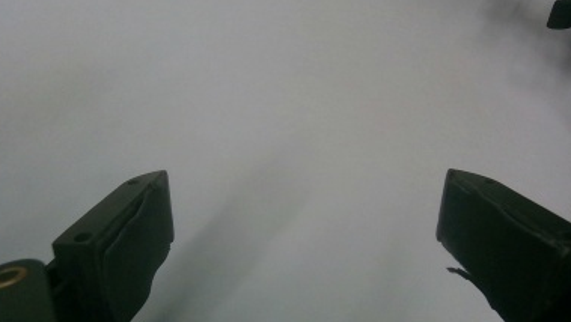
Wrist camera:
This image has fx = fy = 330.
The camera is separated from the spot at x=250, y=277 by 13.9 centimetres.
The camera is separated from the spot at x=439, y=32 by 28.3 centimetres.
The camera is separated from the spot at x=540, y=15 by 36.1 centimetres.
The camera is separated from the spot at x=243, y=288 by 13.6 centimetres.
The camera is separated from the spot at x=374, y=125 by 20.6 centimetres.
The camera is separated from the spot at x=154, y=119 by 16.0 centimetres.
As the crow flies, the spot at x=374, y=125 to the spot at x=540, y=15 is 29.8 centimetres.
The real-world distance between the spot at x=439, y=32 and the spot at x=537, y=184 is approximately 14.3 centimetres.
